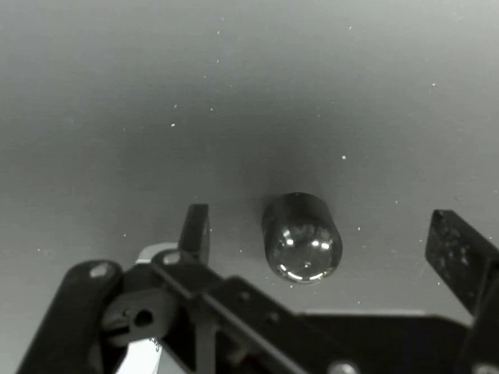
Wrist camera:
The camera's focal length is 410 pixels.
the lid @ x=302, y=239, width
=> Around 4.9 centimeters, I'd say.
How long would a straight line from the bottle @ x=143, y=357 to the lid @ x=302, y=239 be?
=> Straight line: 13.5 centimeters.
